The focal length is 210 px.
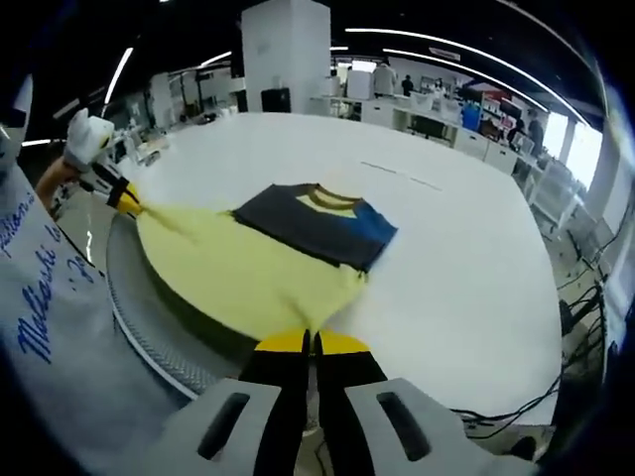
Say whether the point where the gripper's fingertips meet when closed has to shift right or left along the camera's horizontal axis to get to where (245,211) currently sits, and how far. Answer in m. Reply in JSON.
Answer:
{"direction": "left", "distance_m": 0.158}

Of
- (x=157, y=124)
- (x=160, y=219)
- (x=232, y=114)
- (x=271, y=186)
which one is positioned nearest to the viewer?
(x=160, y=219)

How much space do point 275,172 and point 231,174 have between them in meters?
0.147

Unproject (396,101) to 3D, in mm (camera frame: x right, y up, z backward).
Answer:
(1137, 1881, -2278)

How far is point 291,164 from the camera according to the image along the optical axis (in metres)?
0.655

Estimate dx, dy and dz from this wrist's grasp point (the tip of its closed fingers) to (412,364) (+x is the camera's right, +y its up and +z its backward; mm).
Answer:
(123, -116, -98)

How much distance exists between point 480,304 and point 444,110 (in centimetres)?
242.0

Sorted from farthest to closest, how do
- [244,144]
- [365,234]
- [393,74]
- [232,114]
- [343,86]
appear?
[393,74], [343,86], [232,114], [244,144], [365,234]

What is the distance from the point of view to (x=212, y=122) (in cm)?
136.1

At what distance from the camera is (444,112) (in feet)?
5.620

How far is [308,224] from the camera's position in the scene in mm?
402

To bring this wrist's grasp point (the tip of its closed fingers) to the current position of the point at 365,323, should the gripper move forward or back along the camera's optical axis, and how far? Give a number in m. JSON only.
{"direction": "forward", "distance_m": 0.150}

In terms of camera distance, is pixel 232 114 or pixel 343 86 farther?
pixel 343 86

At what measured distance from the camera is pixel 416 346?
24.4 cm

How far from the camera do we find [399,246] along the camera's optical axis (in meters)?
0.386

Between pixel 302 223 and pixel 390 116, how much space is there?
2.321 metres

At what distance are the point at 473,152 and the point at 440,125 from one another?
1143mm

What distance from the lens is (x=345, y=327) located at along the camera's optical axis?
0.899 feet

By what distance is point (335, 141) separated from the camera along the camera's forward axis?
825mm

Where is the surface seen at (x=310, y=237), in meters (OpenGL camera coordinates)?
(-0.006, 0.002, -0.375)

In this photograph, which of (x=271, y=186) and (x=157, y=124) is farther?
(x=157, y=124)

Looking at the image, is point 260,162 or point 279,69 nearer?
point 260,162

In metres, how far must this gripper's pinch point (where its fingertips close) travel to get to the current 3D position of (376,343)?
0.173

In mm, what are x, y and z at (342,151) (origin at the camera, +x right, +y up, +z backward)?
(110, 329, -740)

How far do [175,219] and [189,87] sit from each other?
21.565 feet

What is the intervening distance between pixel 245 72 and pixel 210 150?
291.5 centimetres

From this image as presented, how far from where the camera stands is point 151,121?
370.0 centimetres
